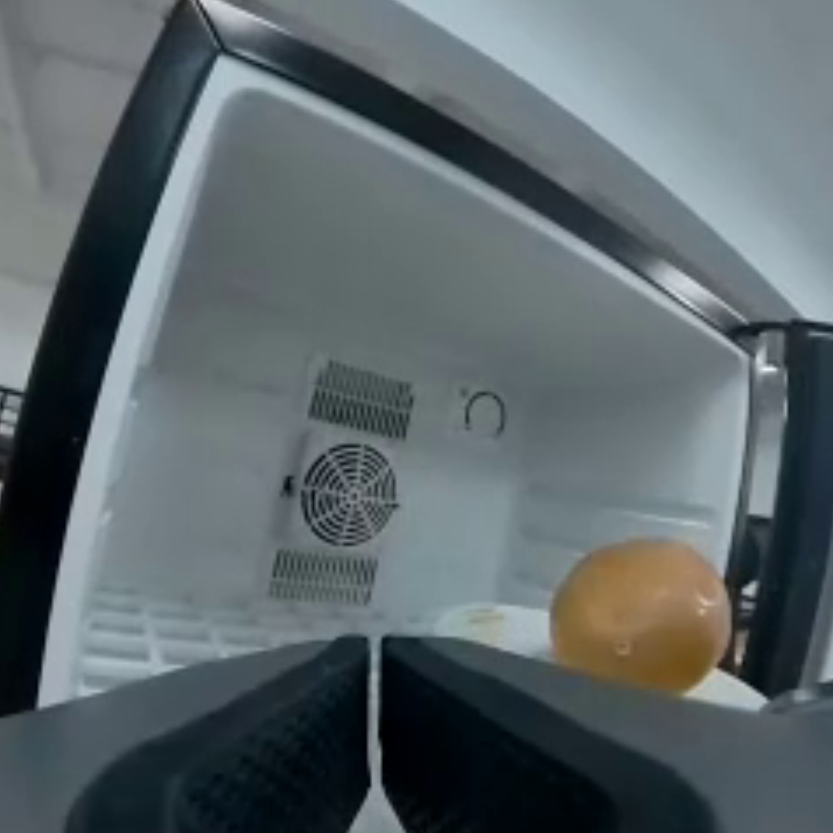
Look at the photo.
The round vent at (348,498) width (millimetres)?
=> Probably around 80mm.
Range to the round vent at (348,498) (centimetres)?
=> Looks like 40.4cm.
